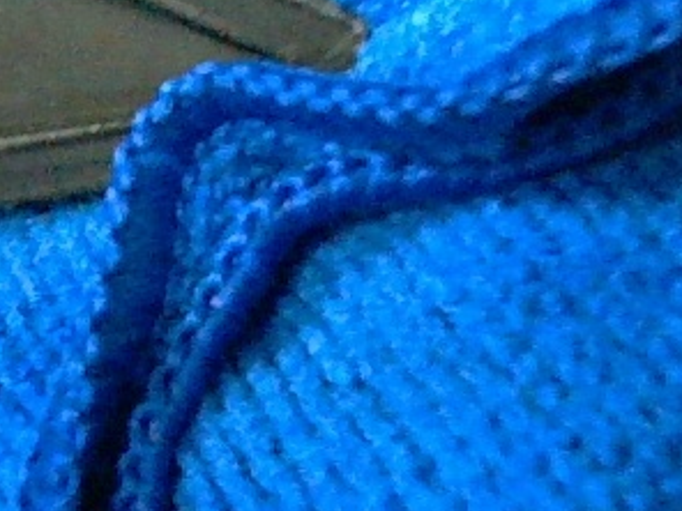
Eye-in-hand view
Q1. How far is point (x=70, y=21) from where the picture was taken?
A1. About 71 mm.

Q2. How much is the distance from point (x=91, y=77) to the bunched towel seen at (x=607, y=369)?
A2. About 44 mm.

Q3. Depth reading at the bunched towel seen at (x=607, y=369)?
A3. About 55 mm.

Q4. Between point (x=3, y=222) and point (x=70, y=21), what's the distance?
A4. About 17 mm.

